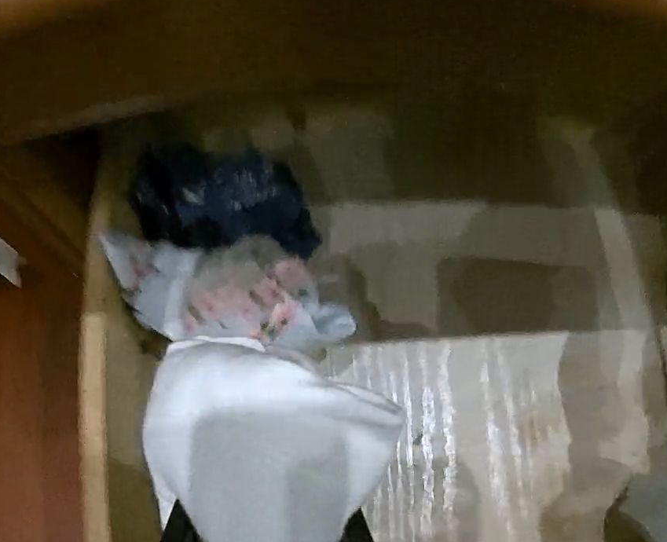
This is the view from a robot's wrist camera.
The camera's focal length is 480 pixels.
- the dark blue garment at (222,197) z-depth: 219 millimetres
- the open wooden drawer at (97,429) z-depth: 159 millimetres
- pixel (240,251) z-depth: 192 millimetres
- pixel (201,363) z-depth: 105 millimetres
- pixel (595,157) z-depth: 310 millimetres
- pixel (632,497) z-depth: 217 millimetres
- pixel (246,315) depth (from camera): 184 millimetres
